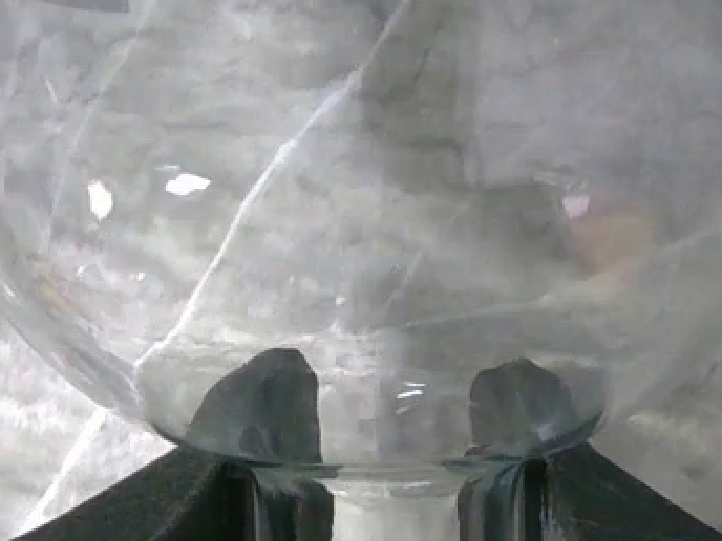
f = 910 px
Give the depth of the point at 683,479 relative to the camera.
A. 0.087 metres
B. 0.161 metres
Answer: B
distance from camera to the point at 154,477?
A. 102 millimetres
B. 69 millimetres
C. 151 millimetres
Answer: A
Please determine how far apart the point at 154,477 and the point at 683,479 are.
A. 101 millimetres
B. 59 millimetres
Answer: A
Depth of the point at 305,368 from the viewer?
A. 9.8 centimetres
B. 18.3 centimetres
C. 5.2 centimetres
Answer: A
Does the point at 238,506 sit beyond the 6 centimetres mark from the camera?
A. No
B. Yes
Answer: B
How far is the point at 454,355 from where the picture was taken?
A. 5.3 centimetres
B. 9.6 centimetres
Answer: B
